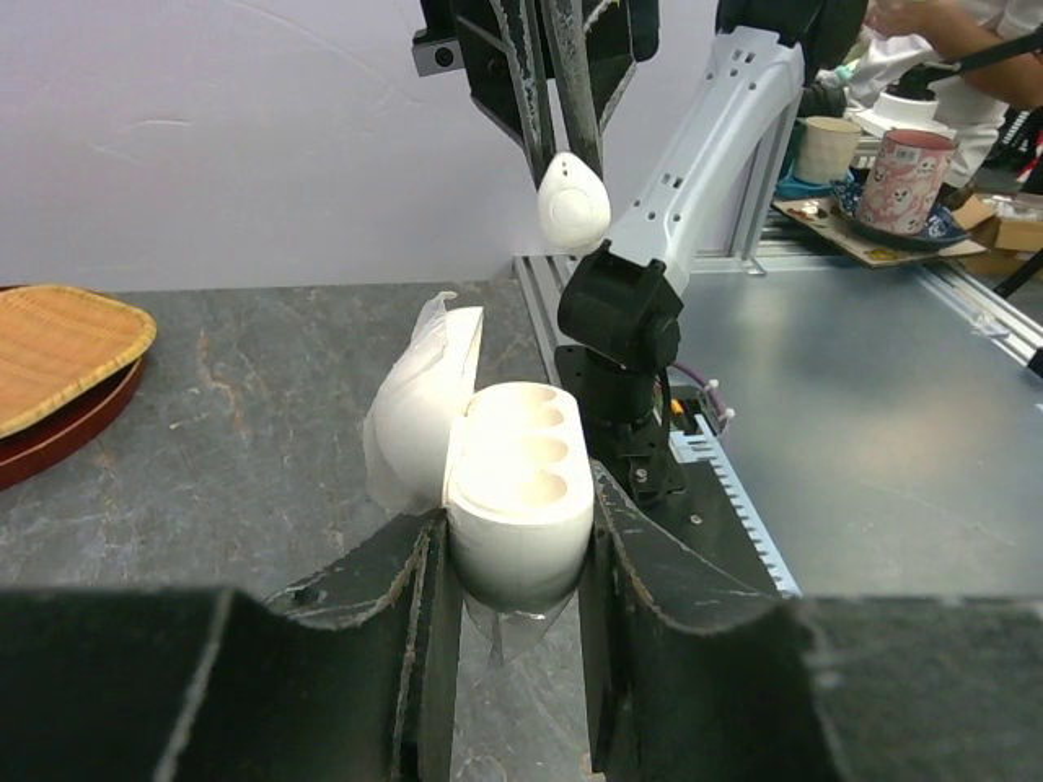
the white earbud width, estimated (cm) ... 1.7
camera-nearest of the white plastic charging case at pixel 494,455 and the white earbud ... white plastic charging case
